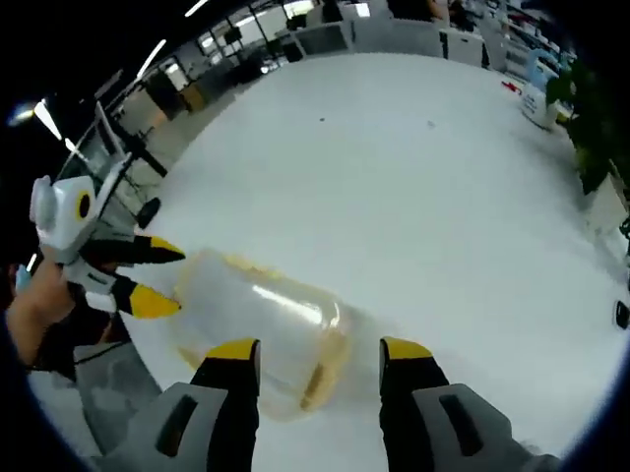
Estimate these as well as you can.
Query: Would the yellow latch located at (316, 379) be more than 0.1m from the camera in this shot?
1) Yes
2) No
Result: 1) Yes
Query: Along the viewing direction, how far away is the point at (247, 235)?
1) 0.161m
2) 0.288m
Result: 2) 0.288m
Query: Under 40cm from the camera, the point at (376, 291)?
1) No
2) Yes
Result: 2) Yes
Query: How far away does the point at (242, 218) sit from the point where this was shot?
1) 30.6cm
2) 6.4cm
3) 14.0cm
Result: 1) 30.6cm
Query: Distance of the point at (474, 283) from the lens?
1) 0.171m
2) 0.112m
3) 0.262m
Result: 1) 0.171m
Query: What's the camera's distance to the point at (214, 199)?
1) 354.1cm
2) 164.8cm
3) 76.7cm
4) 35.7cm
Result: 4) 35.7cm
